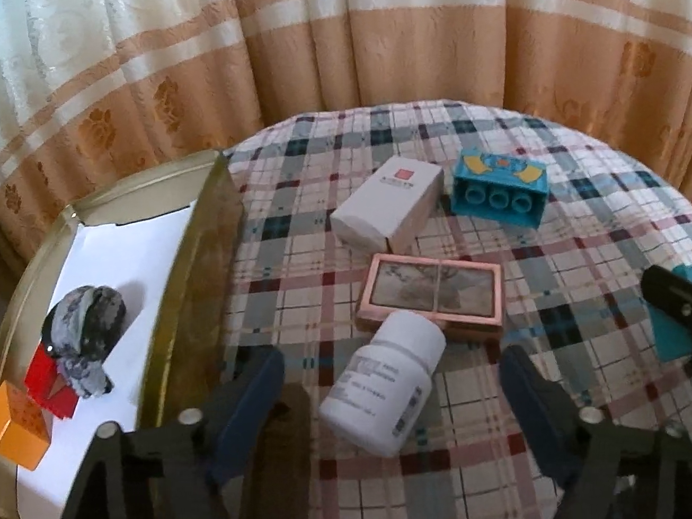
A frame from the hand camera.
estimated width of the white box at (383, 216):
0.049 meters
nearest to cam (the gold tray|the blue toy brick at (493, 187)):
the gold tray
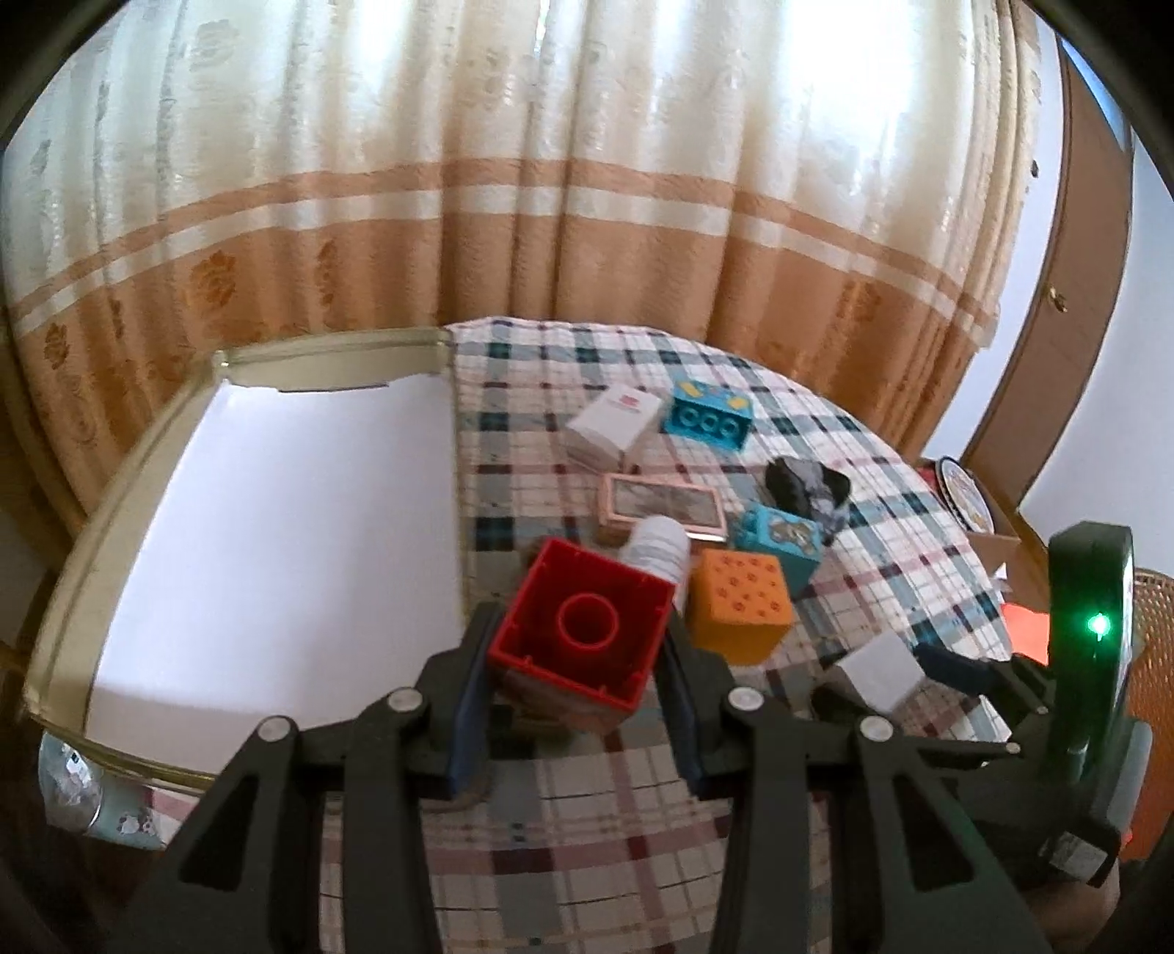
nearest to cam (the gold tray|the red hollow block):
the red hollow block
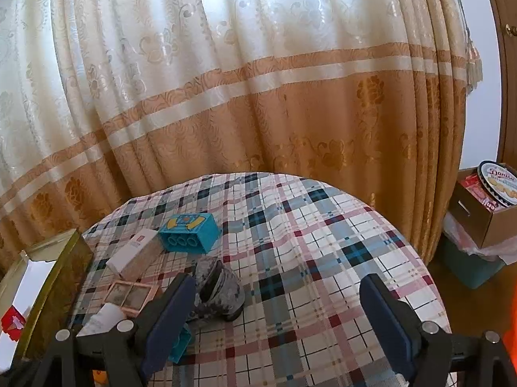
nearest to cam (the blue block at (195, 233)|the cardboard box at (477, 217)):
the blue block
